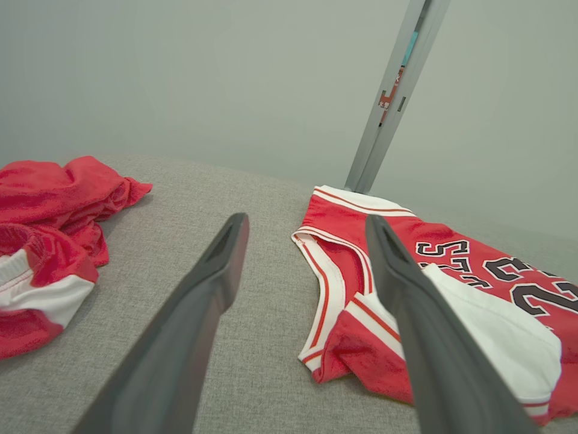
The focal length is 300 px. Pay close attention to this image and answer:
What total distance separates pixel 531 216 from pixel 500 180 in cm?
18.4

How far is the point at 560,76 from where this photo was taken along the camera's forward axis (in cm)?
63.6

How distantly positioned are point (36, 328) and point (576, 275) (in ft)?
2.070

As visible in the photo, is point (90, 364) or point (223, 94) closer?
point (90, 364)

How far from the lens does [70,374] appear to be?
0.580ft

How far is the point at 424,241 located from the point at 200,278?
0.333 metres

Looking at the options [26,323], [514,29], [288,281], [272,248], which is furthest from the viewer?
[514,29]

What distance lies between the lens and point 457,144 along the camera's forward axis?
72.8 centimetres

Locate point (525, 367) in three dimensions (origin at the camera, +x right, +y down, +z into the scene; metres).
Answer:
(0.165, 0.106, 0.197)

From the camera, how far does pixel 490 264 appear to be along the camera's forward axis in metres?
0.322

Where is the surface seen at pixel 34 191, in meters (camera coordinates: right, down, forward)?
(-0.175, -0.017, 0.200)

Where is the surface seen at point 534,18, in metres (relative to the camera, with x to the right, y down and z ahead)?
(0.529, -0.426, 0.577)

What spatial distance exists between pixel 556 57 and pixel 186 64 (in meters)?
0.838

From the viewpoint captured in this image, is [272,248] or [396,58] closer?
[272,248]

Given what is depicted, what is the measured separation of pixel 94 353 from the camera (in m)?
0.189

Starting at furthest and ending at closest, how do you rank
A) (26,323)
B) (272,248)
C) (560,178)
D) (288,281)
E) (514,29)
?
(560,178) > (514,29) > (272,248) > (288,281) > (26,323)

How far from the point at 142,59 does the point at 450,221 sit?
700 mm

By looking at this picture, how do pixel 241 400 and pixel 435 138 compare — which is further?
pixel 435 138

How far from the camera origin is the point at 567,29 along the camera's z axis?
1.914 feet

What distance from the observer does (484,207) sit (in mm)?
825

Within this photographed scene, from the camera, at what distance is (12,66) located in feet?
2.069

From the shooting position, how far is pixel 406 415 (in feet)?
0.650

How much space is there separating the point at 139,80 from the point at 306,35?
0.384 meters
